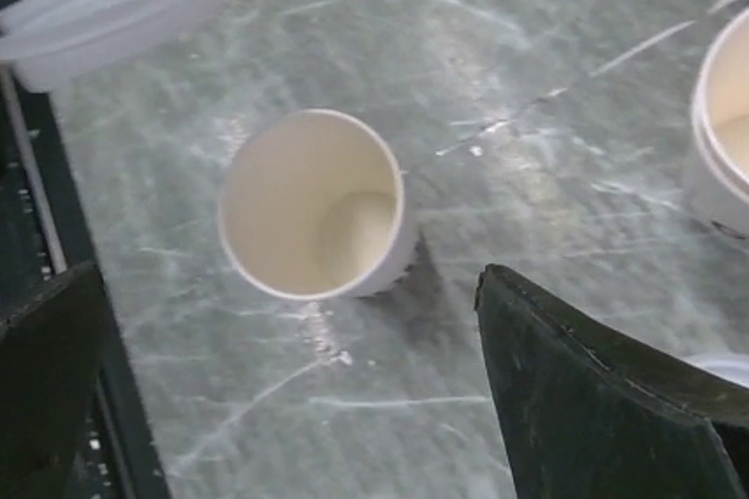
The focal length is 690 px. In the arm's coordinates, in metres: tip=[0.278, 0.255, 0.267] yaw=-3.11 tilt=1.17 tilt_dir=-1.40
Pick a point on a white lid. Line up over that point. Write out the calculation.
White lid: at (734, 364)
Spot straight below the gripper: (454, 348)
Offset right in the image ≈ 0.135 m
Offset up in the image ≈ -0.010 m
Image right, in the arm's axes = (cos(yaw), sin(yaw)) = (cos(-3.11), sin(-3.11)) = (-1.000, -0.032)
Image up, in the arm's axes = (-sin(yaw), cos(yaw)) = (0.032, -1.000)
Move = offset right * image right + offset up * image up = 0.135 * (-1.000, -0.032) + (-0.010) * (0.032, -1.000) = (-0.135, 0.006) m
Target = tip + move = (0.278, 0.255) + (-0.135, 0.006) = (0.143, 0.261) m
Length of the move = sqrt((-0.135)^2 + 0.006^2) = 0.135 m
Lined up already (within 0.02 m)? 0.135 >= 0.02, so no
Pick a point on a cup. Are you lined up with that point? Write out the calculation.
Cup: at (315, 224)
Spot straight below the gripper: (454, 348)
Offset right in the image ≈ -0.080 m
Offset up in the image ≈ 0.076 m
Image right, in the arm's axes = (cos(yaw), sin(yaw)) = (cos(-3.11), sin(-3.11)) = (-1.000, -0.032)
Image up, in the arm's axes = (-sin(yaw), cos(yaw)) = (0.032, -1.000)
Move = offset right * image right + offset up * image up = -0.080 * (-1.000, -0.032) + 0.076 * (0.032, -1.000) = (0.082, -0.073) m
Target = tip + move = (0.278, 0.255) + (0.082, -0.073) = (0.360, 0.182) m
Length of the move = sqrt(0.082^2 + (-0.073)^2) = 0.110 m
Lined up (within 0.02 m)? 0.110 >= 0.02, so no
